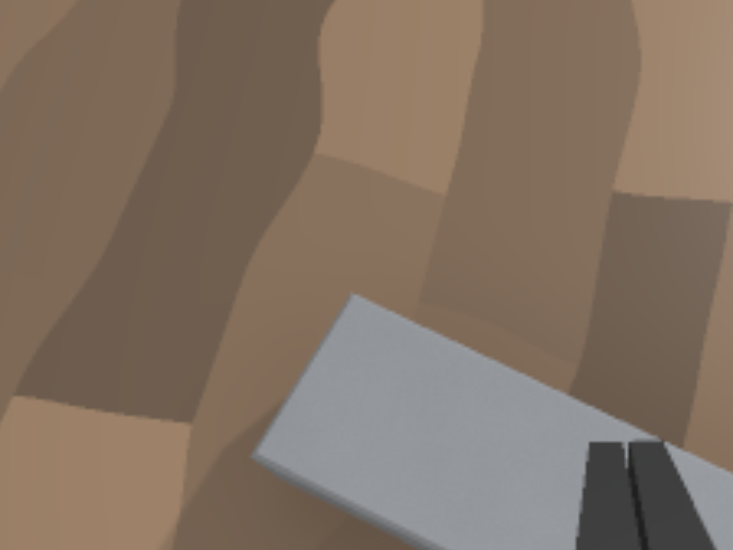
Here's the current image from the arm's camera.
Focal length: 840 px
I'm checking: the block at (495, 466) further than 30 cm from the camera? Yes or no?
No

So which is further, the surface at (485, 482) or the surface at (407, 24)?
The surface at (407, 24)

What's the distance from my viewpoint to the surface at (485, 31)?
24.8 cm

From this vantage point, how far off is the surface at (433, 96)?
24.2 cm

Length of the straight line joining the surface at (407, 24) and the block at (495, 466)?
13.9 cm

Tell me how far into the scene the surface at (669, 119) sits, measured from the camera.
22.9 cm

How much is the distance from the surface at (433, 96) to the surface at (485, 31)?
2.7 cm

